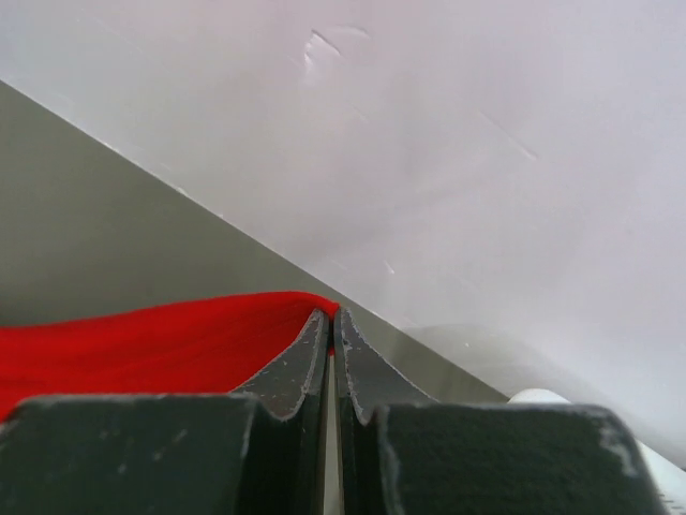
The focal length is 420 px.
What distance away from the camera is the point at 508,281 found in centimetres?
23.3

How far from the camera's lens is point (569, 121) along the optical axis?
0.14 metres

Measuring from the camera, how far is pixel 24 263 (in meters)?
0.24

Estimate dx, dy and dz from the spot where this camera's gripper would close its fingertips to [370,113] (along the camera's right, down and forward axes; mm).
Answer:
(15, -82, 26)

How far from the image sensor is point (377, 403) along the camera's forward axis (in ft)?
0.24

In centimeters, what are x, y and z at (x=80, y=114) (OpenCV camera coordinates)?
(-17.0, -9.5, 26.9)

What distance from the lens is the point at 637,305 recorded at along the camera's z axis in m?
0.21

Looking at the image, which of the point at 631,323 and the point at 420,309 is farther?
the point at 420,309

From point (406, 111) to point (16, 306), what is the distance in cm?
23.5

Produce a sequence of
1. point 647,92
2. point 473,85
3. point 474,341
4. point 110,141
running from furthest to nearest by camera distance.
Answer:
point 474,341 → point 110,141 → point 473,85 → point 647,92

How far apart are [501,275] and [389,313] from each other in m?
0.11

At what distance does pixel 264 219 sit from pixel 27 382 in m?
0.16

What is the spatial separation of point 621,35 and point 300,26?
0.10 metres

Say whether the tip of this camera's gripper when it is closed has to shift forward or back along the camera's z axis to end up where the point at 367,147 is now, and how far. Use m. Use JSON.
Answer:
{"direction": "forward", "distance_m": 0.044}

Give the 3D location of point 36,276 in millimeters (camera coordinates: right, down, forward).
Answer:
(-178, 9, 241)

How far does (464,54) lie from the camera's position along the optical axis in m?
0.14

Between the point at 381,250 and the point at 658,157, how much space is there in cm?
14.8

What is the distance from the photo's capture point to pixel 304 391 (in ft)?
0.26

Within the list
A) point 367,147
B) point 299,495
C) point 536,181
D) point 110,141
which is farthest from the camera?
point 110,141

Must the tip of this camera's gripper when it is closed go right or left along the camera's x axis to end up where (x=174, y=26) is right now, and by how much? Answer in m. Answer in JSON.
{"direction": "left", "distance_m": 0.069}

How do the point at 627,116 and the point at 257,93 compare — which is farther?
the point at 257,93

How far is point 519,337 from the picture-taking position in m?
0.28

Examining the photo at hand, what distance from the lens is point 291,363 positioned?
94 millimetres

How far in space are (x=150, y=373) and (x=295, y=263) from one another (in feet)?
0.40

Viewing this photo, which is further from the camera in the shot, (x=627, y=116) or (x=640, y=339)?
(x=640, y=339)

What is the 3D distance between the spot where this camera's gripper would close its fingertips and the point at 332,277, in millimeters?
164

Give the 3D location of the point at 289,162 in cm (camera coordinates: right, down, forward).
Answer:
(-2.8, -5.3, 22.5)
